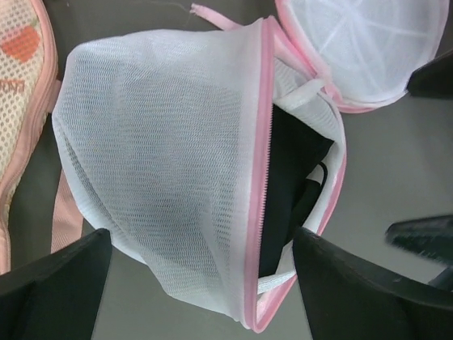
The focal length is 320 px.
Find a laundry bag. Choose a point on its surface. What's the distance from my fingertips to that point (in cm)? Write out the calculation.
Where the fingertips would meet: pixel (200, 235), depth ≈ 14.9 cm
Laundry bag: pixel (202, 147), depth ≈ 14.0 cm
Ahead = object depth - fingertip depth = 14.0 - 14.9 = -0.9 cm
Right of the fingertips ≈ 0.1 cm
Down from the fingertips ≈ -4.0 cm
Straight-line distance = sqrt(ahead^2 + right^2 + down^2) = sqrt((-0.9)^2 + 0.1^2 + (-4.0)^2) = 4.1 cm
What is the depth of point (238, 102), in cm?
14.1
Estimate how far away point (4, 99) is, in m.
0.172
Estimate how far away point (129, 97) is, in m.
0.154
